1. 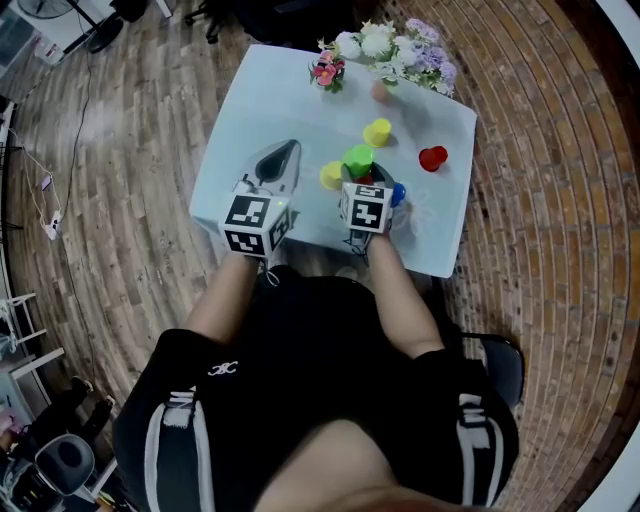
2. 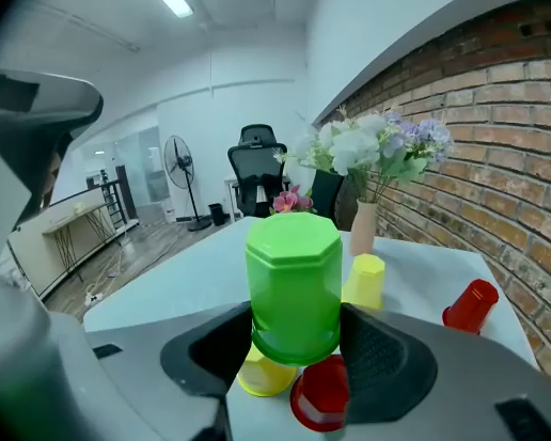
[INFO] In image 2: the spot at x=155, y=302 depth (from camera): 0.260 m
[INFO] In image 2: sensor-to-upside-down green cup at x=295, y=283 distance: 0.067 m
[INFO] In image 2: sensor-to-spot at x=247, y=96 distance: 2.104 m
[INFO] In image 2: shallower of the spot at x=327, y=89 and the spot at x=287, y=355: the spot at x=287, y=355
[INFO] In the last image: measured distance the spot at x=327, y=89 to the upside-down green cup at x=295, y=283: 1.669 m
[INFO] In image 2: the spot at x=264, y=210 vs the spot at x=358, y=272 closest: the spot at x=358, y=272
